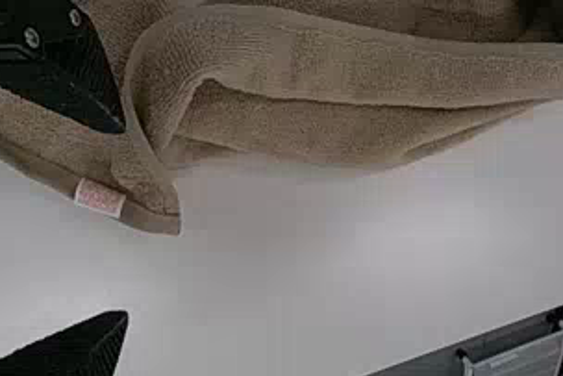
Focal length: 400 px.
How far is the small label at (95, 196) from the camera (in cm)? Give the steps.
Physical size ≈ 2.7 cm
Edge pixels: (77, 190), (122, 206)
Size in the image = √((122 - 77)² + (206 - 190)²) = 48 px
Depth = focal length × physical size / size in the image = 400 × 2.7 / 48 = 22.5 cm
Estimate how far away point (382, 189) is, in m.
0.335
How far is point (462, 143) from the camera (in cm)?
32.3
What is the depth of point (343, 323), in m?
0.380
